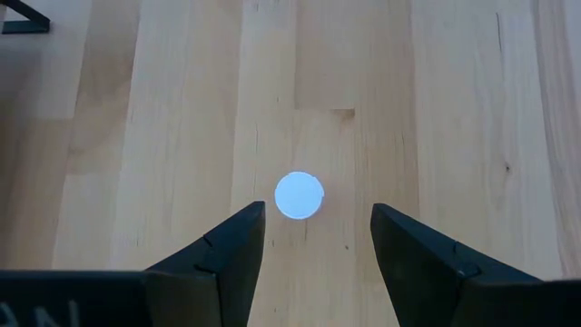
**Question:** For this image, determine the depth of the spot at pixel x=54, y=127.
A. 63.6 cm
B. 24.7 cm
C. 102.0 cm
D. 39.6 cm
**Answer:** B.

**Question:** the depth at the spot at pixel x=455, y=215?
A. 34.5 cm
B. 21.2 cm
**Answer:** B.

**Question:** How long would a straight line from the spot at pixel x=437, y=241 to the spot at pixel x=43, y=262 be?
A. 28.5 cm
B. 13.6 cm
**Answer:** A.

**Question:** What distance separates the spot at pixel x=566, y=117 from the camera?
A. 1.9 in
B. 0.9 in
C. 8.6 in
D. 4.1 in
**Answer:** C.

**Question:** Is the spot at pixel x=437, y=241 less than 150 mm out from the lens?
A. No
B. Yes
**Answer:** B.

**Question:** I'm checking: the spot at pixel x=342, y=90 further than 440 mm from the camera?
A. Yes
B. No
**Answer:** B.

